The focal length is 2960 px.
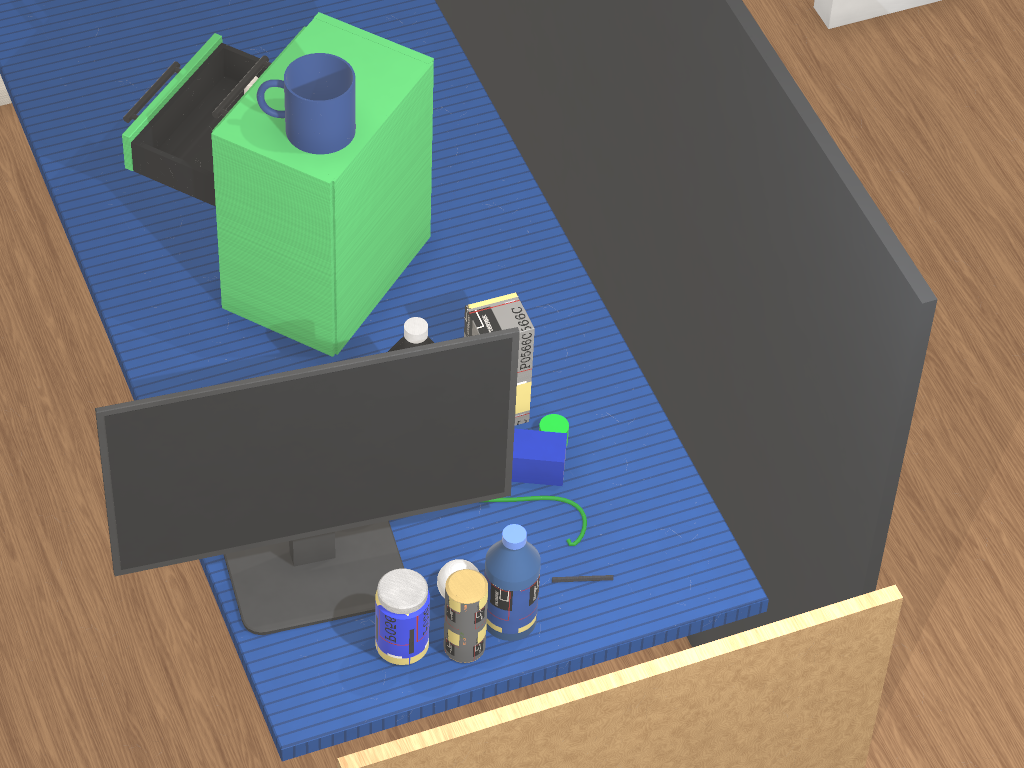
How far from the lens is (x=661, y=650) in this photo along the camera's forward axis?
15.168 ft

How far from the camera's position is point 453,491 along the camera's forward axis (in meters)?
3.768

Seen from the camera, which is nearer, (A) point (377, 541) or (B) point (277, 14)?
(A) point (377, 541)

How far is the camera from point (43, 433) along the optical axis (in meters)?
4.866

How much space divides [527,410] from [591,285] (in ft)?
0.892

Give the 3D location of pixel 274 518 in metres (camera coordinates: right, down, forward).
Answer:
(-0.298, 0.169, 3.706)

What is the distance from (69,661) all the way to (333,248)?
1.011 m

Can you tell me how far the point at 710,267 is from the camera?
4091 mm

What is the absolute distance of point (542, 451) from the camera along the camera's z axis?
12.782ft

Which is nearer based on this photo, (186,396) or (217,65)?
(186,396)

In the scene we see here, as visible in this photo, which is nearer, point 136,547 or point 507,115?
point 136,547

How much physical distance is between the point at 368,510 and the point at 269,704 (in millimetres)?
276

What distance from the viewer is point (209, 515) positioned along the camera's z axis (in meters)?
3.665

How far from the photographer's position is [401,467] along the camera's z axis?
3701mm

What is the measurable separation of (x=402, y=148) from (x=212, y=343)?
38.3 cm

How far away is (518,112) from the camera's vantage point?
474.8 centimetres

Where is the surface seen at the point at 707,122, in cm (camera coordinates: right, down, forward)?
(26.1, -35.0, 395.2)

